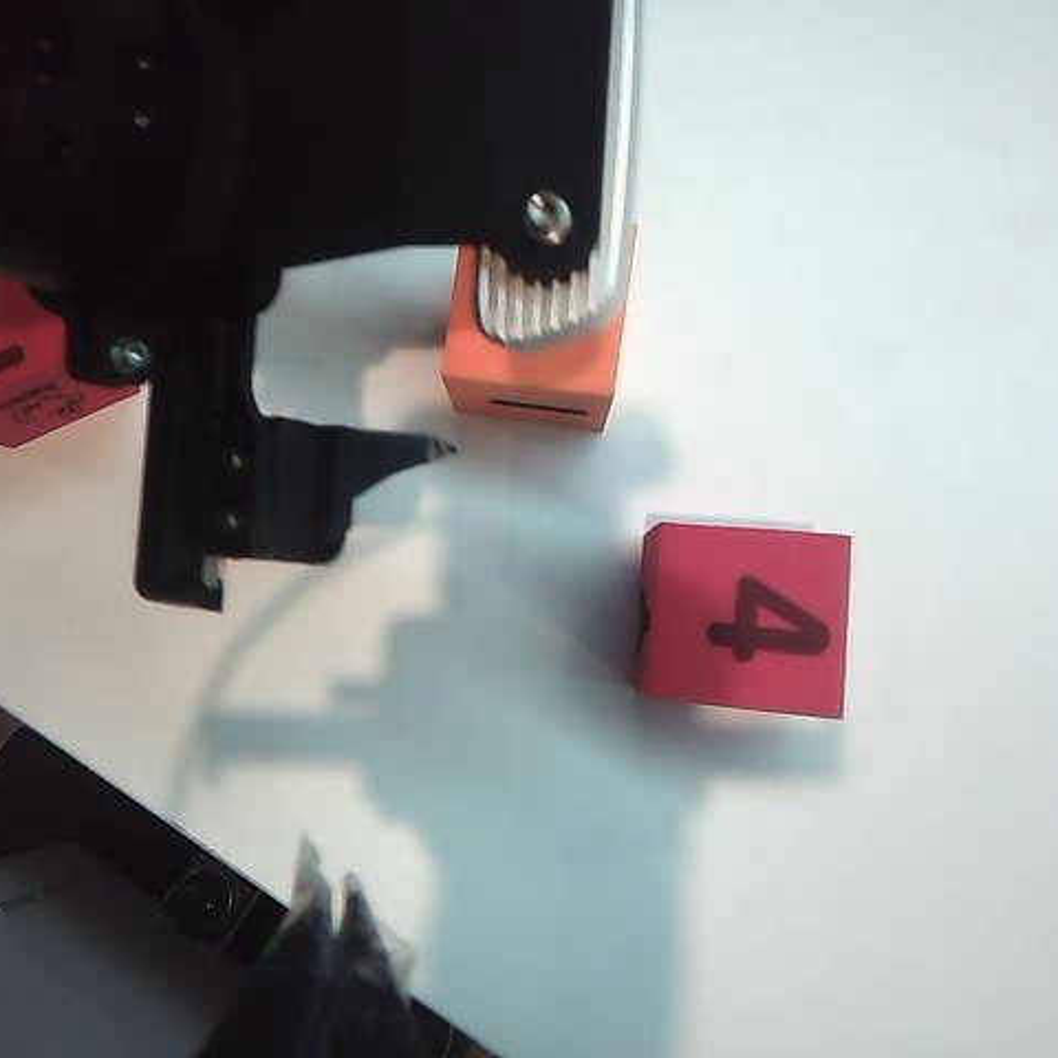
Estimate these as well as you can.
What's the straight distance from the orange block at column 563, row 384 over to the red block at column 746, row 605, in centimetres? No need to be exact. Looks like 8cm.
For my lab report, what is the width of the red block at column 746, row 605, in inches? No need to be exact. Best guess: 2in.
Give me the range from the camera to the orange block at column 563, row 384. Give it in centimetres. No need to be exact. The orange block at column 563, row 384 sits about 28cm away.
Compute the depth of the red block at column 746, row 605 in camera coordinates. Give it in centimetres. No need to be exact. The red block at column 746, row 605 sits about 27cm away.
